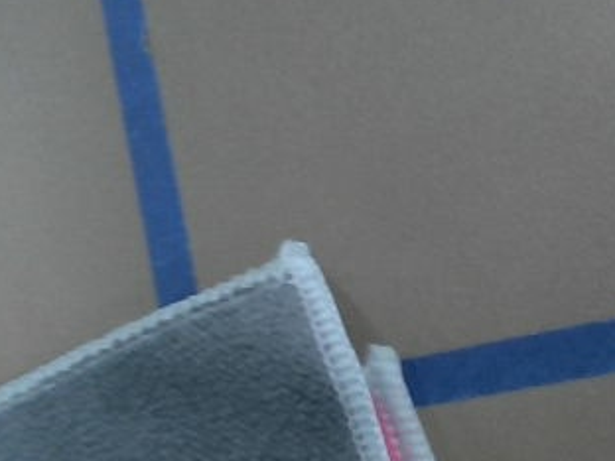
Operator: How far from the camera would you say pixel (x=422, y=243) is, in centimetres? Leave out the unit.
Robot: 21
Operator: In three-dimensional space, how far apart are pixel (x=314, y=60) and pixel (x=519, y=227), in centimetres? Leave out the unit.
Robot: 6
Operator: Relative to the camera, is pixel (x=610, y=422) farther off than pixel (x=316, y=131)?
Robot: no
Operator: Can you tell how far pixel (x=491, y=383) is from the camera, in centimetres? Leave out the unit.
Robot: 20
